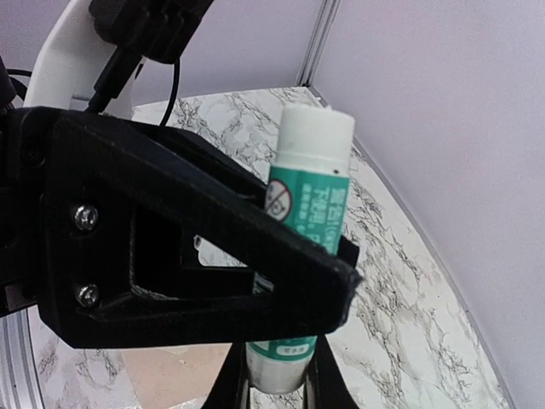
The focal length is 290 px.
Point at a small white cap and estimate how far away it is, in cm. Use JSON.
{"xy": [317, 135], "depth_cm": 6.1}
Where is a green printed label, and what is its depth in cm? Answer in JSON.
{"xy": [307, 200], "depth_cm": 6.2}
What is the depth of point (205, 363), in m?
0.340
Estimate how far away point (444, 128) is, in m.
0.475
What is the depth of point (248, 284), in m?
0.092
